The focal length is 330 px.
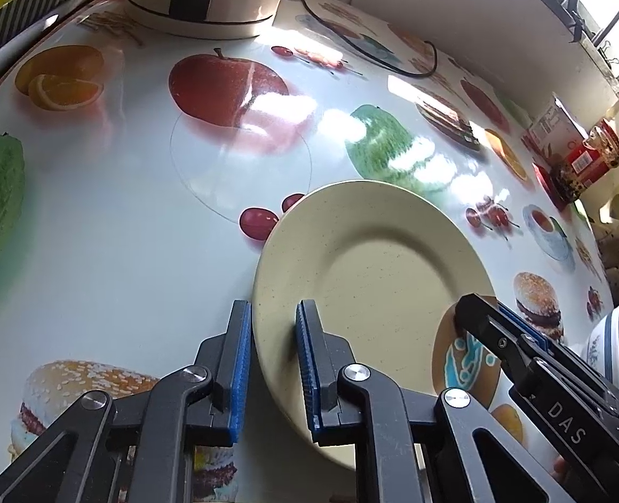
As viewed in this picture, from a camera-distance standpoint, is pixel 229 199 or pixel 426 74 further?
pixel 426 74

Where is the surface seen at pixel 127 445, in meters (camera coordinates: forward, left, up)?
(0.061, 0.042, -0.049)

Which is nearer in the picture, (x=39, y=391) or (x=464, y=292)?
(x=39, y=391)

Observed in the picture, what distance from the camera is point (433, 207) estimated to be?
18.0cm

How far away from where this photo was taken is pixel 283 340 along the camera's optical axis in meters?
0.120

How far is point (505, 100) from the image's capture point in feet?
1.531

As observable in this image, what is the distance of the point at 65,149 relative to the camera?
0.420 feet

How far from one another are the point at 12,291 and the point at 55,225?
37 mm

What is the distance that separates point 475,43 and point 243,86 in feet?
1.540

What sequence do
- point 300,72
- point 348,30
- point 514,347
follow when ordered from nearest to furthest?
point 514,347 < point 300,72 < point 348,30

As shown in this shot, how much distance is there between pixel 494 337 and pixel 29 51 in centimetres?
35.1

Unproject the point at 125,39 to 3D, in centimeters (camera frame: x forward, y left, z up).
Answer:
(17.6, 13.2, 15.5)

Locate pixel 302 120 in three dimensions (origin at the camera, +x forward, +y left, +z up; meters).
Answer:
(0.204, 0.003, 0.085)

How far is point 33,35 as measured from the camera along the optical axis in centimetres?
16.2

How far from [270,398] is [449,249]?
0.126 meters

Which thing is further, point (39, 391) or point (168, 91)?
point (168, 91)

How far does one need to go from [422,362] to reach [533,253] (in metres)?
0.204

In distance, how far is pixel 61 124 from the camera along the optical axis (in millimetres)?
131

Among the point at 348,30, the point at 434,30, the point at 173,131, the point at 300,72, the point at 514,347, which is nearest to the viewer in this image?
the point at 514,347

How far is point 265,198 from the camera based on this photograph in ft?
0.542

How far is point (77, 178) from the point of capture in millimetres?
126

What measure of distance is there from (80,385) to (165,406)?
2.58 inches

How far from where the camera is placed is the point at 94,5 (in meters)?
0.184
